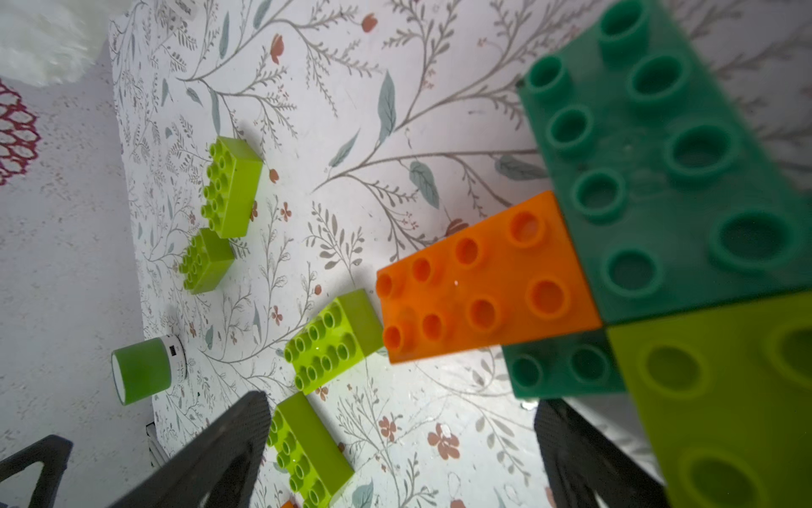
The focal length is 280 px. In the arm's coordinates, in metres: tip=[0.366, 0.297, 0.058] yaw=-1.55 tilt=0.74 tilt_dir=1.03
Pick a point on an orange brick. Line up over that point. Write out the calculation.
Orange brick: at (495, 286)
Spot straight below the gripper: (460, 362)
Offset right in the picture ≈ 0.029 m
Offset up in the picture ≈ 0.044 m
Picture right, in the arm's axes = (cos(yaw), sin(yaw)) = (cos(-1.55), sin(-1.55)) = (0.021, -1.000)
Picture up, in the arm's axes = (-sin(yaw), cos(yaw)) = (1.000, 0.021)
Move = offset right * picture right + offset up * picture up = 0.029 * (0.021, -1.000) + 0.044 * (1.000, 0.021) = (0.045, -0.028) m
Goal = tip + move = (0.366, 0.297) + (0.045, -0.028) = (0.411, 0.269) m
Length of the move = sqrt(0.045^2 + (-0.028)^2) = 0.053 m
Lined up already (within 0.02 m)? 0.053 >= 0.02, so no
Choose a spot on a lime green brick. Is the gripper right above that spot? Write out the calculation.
Lime green brick: at (714, 367)
Spot straight below the gripper: (460, 362)
Offset right in the picture ≈ 0.068 m
Offset up in the picture ≈ 0.039 m
Picture right, in the arm's axes = (cos(yaw), sin(yaw)) = (cos(-1.55), sin(-1.55)) = (0.021, -1.000)
Picture up, in the arm's axes = (-sin(yaw), cos(yaw)) = (1.000, 0.021)
Move = offset right * picture right + offset up * picture up = 0.068 * (0.021, -1.000) + 0.039 * (1.000, 0.021) = (0.040, -0.067) m
Goal = tip + move = (0.366, 0.297) + (0.040, -0.067) = (0.406, 0.230) m
Length of the move = sqrt(0.040^2 + (-0.067)^2) = 0.078 m
Lined up (within 0.02 m)? 0.078 >= 0.02, so no
